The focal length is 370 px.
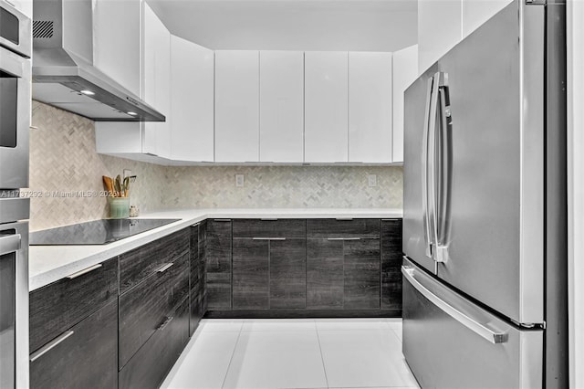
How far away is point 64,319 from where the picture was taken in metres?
1.06

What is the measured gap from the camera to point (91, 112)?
2184 millimetres

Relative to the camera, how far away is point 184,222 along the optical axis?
2.30 metres

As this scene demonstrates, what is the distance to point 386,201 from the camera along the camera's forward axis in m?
3.59

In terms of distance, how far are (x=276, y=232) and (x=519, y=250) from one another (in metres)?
2.04

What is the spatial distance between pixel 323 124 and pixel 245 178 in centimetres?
93

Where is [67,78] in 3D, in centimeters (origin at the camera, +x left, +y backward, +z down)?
(82, -135, -43)

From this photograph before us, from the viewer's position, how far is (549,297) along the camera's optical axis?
103 cm

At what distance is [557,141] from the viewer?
103 centimetres

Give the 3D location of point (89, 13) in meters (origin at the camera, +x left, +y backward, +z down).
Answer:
(0.96, -1.75, -0.86)

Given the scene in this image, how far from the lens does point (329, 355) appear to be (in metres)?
2.32

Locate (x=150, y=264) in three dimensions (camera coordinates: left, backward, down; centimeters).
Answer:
(67, -174, 33)

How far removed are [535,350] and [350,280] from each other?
1.92 metres

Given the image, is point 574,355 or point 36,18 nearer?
point 574,355

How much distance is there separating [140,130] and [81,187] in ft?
1.67

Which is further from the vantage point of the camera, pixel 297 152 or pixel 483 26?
pixel 297 152

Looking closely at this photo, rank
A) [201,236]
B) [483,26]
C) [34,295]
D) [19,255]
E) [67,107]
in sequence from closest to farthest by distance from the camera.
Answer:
[19,255] < [34,295] < [483,26] < [67,107] < [201,236]

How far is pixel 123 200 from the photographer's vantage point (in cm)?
254

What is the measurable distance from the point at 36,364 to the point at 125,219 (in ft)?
5.35

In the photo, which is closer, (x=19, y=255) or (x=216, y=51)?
(x=19, y=255)

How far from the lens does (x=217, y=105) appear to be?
315cm

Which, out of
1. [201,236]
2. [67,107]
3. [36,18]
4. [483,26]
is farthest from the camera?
[201,236]

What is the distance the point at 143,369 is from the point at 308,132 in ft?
7.12
